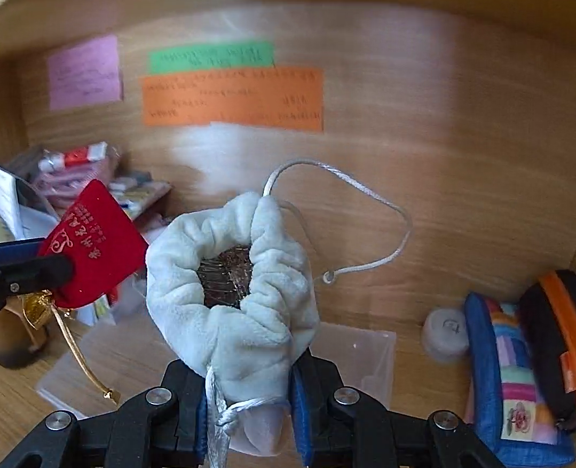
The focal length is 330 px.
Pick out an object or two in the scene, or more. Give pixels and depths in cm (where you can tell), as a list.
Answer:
- white jar (446, 333): 32.4 cm
- red pouch (93, 240): 16.5 cm
- white drawstring pouch (237, 293)

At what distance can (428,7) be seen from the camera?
0.22 m

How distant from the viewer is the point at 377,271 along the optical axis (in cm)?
36.3

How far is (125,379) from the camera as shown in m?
0.28

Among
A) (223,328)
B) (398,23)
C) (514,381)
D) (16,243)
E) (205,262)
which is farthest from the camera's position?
(398,23)

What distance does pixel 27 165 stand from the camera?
34.9cm

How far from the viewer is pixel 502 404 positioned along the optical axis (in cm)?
20.3

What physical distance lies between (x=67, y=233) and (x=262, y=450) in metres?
0.15

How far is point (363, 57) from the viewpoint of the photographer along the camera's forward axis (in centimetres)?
26.6

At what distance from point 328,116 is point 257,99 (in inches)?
2.84

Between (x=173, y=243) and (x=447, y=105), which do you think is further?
(x=447, y=105)

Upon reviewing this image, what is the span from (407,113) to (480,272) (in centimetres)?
19.1

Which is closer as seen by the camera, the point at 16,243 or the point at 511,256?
the point at 16,243

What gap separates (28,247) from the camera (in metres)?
0.15

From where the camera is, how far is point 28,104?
0.37 m

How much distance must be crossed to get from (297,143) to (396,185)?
0.355ft

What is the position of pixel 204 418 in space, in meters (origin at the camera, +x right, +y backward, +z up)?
(-0.019, -0.069, -0.045)

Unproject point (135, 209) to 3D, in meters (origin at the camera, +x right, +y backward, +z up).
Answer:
(-0.160, -0.321, 0.028)
